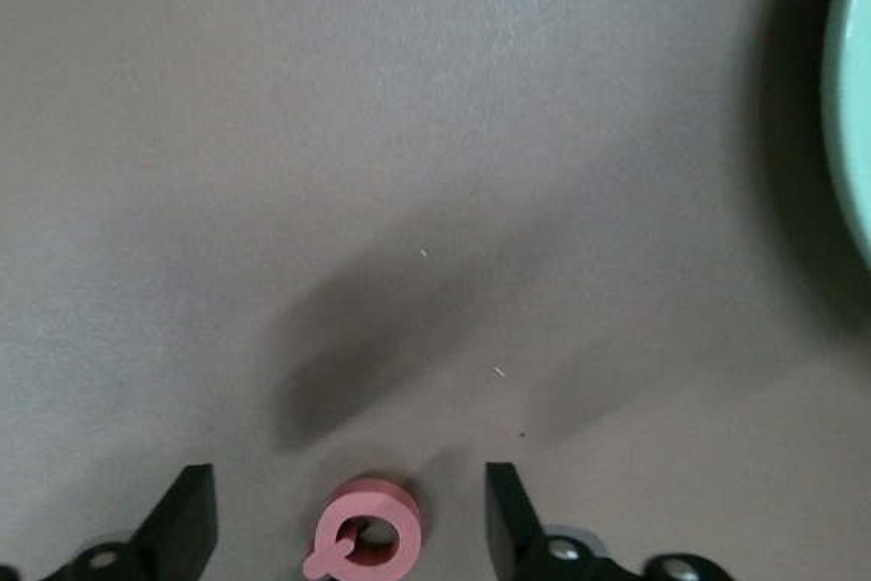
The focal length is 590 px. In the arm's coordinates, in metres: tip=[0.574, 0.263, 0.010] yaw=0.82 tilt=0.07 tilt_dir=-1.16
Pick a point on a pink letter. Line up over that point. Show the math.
Pink letter: pixel (368, 527)
Going straight down, the gripper lands at: (353, 456)
Error right in the picture ≈ 0.004 m
Error up in the picture ≈ -0.025 m
Picture right, in the arm's axes = (cos(yaw), sin(yaw)) = (cos(0.82), sin(0.82)) = (0.682, 0.731)
Picture up, in the arm's axes = (-sin(yaw), cos(yaw)) = (-0.731, 0.682)
Move = error right · picture right + error up · picture up = 0.004 · (0.682, 0.731) + (-0.025) · (-0.731, 0.682) = (0.021, -0.014) m
Target = tip + move = (0.574, 0.263) + (0.021, -0.014) = (0.595, 0.249) m
Distance to move = √(0.021² + (-0.014)²) = 0.025 m
Lined up to begin with (within 0.02 m)? 0.025 ≥ 0.02, so no
